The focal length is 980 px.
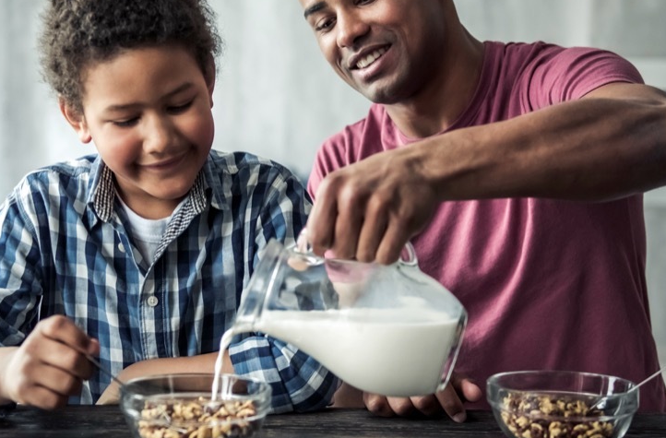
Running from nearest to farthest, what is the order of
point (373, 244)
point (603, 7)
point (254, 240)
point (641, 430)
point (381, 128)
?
point (373, 244), point (641, 430), point (254, 240), point (381, 128), point (603, 7)

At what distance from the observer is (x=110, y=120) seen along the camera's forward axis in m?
1.34

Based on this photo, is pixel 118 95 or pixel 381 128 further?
pixel 381 128

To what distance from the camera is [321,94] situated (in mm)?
4819

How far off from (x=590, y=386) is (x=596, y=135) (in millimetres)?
285

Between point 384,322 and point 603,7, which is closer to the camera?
point 384,322

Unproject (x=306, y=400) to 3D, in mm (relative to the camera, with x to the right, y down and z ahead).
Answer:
(-33, 224, 1219)

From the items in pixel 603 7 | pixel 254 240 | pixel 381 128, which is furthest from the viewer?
pixel 603 7

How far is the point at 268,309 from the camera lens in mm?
984

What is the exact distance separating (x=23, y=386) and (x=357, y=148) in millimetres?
908

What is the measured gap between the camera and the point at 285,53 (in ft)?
15.8

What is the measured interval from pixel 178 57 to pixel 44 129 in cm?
366

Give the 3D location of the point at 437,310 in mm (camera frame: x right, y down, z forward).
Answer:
(103, 90, 988)

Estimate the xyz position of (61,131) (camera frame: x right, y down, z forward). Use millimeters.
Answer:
(-1353, -436, 4786)

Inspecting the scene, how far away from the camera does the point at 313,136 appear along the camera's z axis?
4.84 m

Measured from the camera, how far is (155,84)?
131 centimetres

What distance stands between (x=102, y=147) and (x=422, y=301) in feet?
1.89

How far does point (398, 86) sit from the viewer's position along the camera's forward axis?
1.71m

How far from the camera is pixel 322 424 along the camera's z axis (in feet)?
3.76

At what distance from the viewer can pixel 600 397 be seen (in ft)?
3.59

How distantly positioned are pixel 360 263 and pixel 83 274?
1.99 feet

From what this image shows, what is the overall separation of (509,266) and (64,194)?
2.45ft

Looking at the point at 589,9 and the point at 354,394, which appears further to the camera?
the point at 589,9
